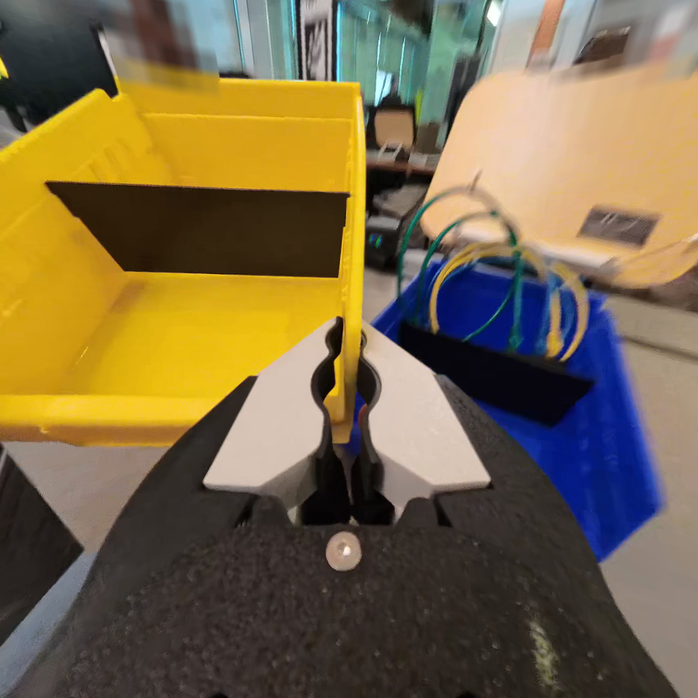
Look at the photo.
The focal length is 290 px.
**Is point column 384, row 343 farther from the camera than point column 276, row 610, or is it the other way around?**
My answer is point column 384, row 343.

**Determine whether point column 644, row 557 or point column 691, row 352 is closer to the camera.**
Point column 644, row 557 is nearer the lens.

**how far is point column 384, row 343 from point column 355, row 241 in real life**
Around 0.054 m.

